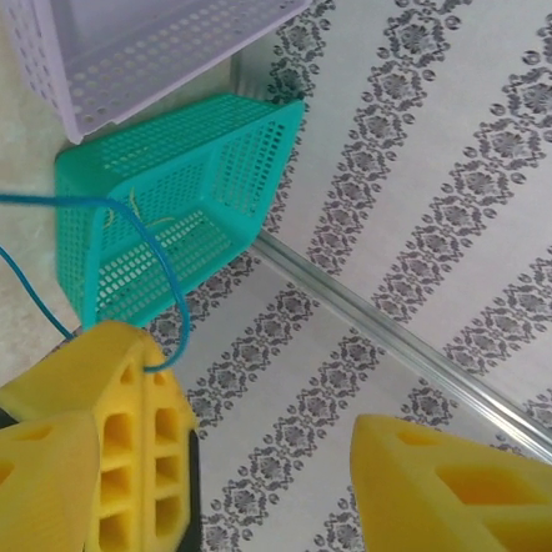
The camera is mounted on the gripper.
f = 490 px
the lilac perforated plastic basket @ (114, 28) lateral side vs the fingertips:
left
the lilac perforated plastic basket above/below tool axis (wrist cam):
up: 0.063 m
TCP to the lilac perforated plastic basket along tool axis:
0.423 m
